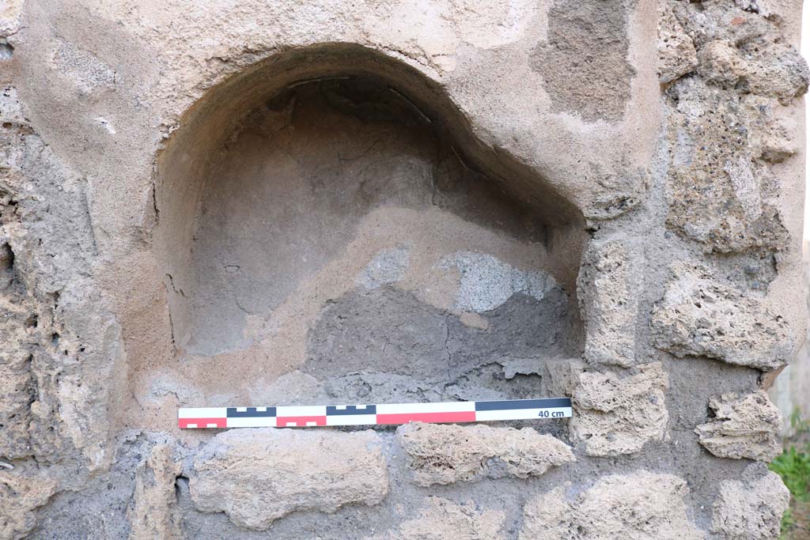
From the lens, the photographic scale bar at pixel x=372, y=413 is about 88.6 centimetres away.
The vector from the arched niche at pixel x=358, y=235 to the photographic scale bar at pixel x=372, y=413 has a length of 19.4 centimetres.
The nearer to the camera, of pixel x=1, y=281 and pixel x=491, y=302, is pixel x=1, y=281.
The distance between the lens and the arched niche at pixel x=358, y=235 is 93.7 centimetres.
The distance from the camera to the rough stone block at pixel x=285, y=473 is 82.3 centimetres.
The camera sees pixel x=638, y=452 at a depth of 84.4 centimetres.
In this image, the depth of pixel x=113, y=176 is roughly 79.5 centimetres.
